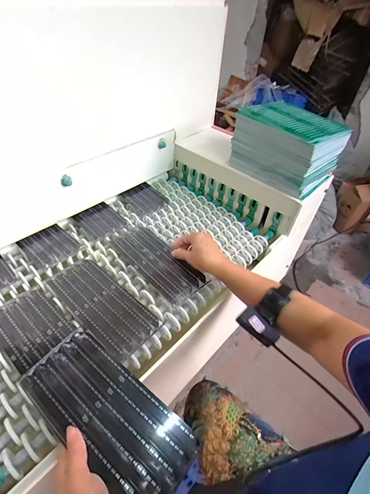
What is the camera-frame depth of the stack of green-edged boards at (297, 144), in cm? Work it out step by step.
Opposite edges: (234, 126), (335, 167)
True size across the line of sight ≈ 26.5 cm
Size in pixels = sqrt((335 - 234)^2 + (167 - 126)^2) = 109 px
Focal length ≈ 270 px
Distance from the camera = focal length * true size / size in pixels = 270 * 26.5 / 109 = 65.6 cm
